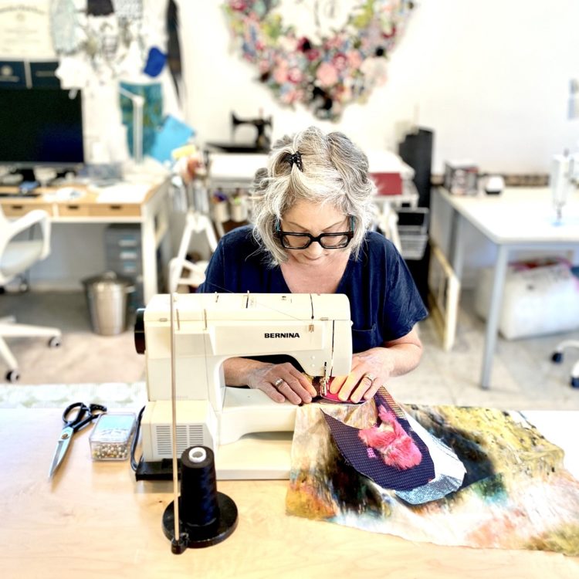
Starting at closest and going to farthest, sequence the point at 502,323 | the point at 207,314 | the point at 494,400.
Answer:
the point at 207,314 → the point at 494,400 → the point at 502,323

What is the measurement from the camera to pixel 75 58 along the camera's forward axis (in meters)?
3.44

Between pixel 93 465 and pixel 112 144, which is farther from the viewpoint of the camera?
pixel 112 144

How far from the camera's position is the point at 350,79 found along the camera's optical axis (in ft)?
11.4

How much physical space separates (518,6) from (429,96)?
2.17 ft

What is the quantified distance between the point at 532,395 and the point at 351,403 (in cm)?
179

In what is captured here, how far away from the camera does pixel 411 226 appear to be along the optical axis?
10.7 feet

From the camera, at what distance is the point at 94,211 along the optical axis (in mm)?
3092

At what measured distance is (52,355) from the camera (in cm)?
306

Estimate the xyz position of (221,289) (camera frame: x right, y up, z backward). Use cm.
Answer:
(-17, 0, -155)

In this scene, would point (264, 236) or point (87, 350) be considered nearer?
point (264, 236)

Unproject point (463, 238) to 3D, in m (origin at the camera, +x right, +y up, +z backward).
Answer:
(1.10, 0.32, -3.85)

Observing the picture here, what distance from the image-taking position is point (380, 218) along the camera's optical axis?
9.98 ft

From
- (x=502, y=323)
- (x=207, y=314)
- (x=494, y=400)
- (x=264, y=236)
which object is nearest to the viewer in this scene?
(x=207, y=314)

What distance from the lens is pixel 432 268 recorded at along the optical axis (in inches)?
156

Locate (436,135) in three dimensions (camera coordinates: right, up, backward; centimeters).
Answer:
(88, 92, -365)

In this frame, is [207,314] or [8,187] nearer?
[207,314]

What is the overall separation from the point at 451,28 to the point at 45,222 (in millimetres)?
2434

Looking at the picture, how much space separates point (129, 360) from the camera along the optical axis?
301 cm

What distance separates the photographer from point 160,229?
11.5 feet

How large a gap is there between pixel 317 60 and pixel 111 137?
50.6 inches

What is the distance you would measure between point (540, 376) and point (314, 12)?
225 centimetres

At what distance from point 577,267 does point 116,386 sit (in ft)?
8.64
